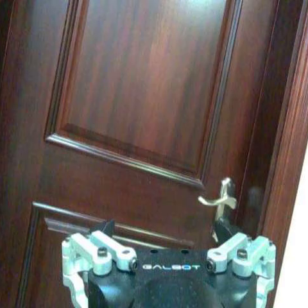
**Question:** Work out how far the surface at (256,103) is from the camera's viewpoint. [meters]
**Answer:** 0.656 m.

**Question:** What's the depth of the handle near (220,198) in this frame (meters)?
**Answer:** 0.637 m.

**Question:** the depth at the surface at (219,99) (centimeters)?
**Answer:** 64.2 cm.

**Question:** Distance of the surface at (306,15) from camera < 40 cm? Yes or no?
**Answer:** No.

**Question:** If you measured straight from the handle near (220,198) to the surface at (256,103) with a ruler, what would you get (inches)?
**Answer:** 9.9 in.

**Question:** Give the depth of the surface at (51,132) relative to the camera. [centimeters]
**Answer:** 55.8 cm.

